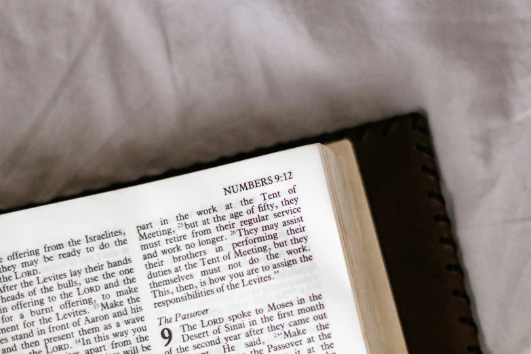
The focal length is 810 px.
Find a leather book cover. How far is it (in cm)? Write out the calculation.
Location: (414, 234)
Endpoints: (386, 120), (447, 352)
Size in pixels = sqrt((447 - 386)**2 + (352 - 120)**2) = 240 px
Actual size ~ 7.5 cm
Depth = focal length * actual size / size in pixels = 810 * 7.5 / 240 = 25.3 cm
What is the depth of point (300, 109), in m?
0.262
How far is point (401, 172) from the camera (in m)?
0.255
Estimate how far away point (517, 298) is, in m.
0.254
